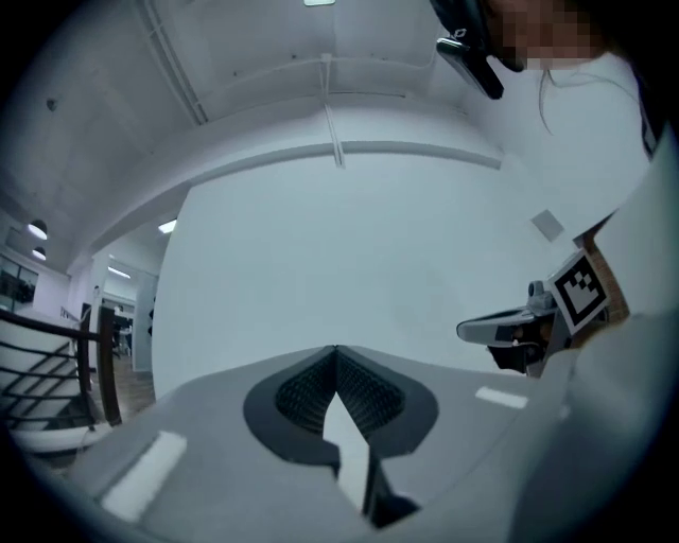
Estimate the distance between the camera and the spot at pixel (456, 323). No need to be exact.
48cm.
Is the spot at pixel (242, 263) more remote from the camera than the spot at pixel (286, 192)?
No.
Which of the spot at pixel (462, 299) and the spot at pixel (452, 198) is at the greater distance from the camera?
The spot at pixel (452, 198).
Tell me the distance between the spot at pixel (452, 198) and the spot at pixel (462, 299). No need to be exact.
52cm.
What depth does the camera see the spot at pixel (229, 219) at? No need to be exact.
70cm.
